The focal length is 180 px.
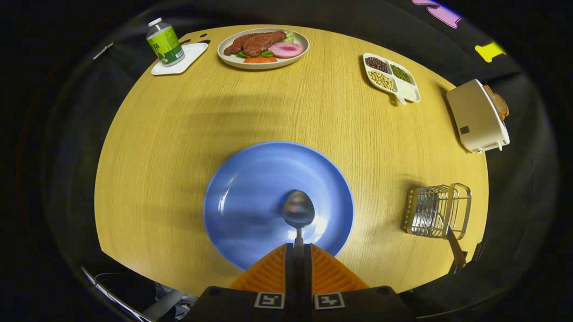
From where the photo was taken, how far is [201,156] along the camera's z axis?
26.0cm

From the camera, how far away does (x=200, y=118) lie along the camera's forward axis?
280 millimetres

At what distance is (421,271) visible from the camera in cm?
21.9

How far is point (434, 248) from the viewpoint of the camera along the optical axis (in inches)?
9.30

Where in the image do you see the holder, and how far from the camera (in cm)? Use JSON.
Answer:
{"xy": [437, 210], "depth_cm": 22.4}

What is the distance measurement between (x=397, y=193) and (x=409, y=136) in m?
0.151

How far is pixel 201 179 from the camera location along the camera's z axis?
249mm

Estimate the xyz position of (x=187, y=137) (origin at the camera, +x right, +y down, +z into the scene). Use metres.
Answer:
(-0.169, -0.049, 0.268)

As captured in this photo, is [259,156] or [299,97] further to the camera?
[299,97]

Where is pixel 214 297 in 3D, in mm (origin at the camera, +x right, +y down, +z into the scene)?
(-37, 72, 54)

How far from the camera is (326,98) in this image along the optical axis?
0.313 metres

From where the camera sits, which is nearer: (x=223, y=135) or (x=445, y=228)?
(x=445, y=228)

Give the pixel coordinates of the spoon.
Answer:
(298, 210)

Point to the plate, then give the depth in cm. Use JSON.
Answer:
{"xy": [244, 193], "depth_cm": 23.8}

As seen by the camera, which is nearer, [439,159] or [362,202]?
[362,202]

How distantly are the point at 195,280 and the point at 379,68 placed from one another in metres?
0.647

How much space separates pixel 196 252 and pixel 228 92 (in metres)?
0.319

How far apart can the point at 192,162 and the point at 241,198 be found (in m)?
0.108

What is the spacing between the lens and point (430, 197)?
0.232 m

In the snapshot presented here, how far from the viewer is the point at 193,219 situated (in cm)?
22.8
